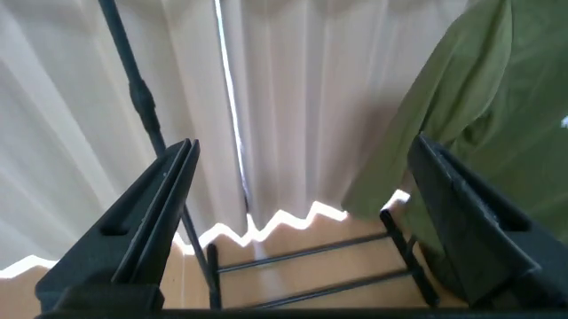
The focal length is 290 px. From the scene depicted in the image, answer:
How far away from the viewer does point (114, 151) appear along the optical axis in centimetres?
81.5

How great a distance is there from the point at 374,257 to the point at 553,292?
3.760ft

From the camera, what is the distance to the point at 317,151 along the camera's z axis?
3.262 ft

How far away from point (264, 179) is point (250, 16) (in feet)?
1.790

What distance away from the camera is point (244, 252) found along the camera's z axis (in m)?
1.165

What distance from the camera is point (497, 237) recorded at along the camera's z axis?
0.097 m

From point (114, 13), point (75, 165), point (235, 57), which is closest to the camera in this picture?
point (114, 13)

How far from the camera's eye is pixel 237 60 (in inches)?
26.82

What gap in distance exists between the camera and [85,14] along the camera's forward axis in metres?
0.565

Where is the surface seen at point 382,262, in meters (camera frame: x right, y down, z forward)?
(0.398, 0.399, 1.117)

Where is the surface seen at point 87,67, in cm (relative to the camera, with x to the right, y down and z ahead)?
(-42.8, -20.5, 64.6)

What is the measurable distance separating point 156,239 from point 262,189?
0.956 m

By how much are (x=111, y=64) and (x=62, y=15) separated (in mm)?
115

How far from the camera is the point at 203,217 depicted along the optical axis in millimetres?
1138

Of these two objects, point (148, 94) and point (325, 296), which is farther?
point (325, 296)

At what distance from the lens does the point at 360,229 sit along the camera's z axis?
1.224 m

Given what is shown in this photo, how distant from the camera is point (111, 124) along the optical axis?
761mm

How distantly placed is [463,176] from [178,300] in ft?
3.726

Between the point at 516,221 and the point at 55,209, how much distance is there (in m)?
1.157

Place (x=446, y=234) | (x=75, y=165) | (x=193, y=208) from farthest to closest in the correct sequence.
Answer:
(x=193, y=208)
(x=75, y=165)
(x=446, y=234)

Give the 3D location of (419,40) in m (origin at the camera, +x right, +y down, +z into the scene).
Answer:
(0.373, -0.319, 0.772)

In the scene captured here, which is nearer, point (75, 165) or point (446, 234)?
point (446, 234)

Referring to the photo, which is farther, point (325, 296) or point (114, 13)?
point (325, 296)
